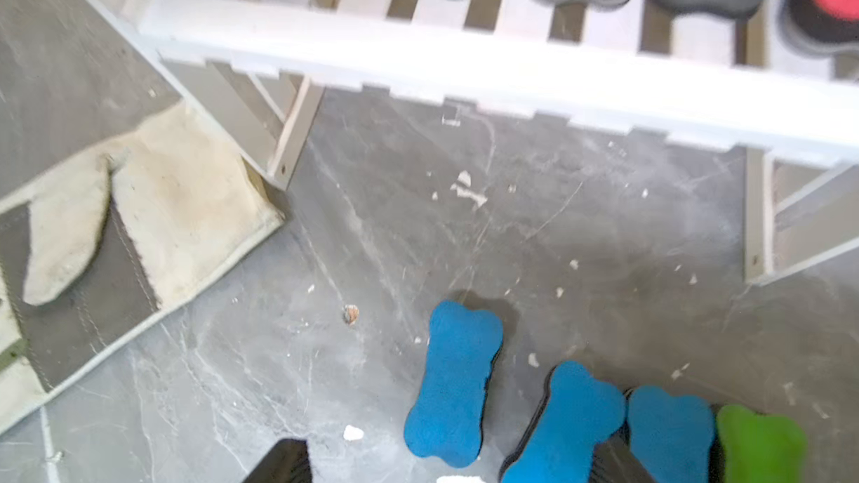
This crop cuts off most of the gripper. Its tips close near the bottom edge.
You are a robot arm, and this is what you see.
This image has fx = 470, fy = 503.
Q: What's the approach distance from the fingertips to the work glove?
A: around 6.4 inches
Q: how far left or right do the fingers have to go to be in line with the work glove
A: left 9.3 inches
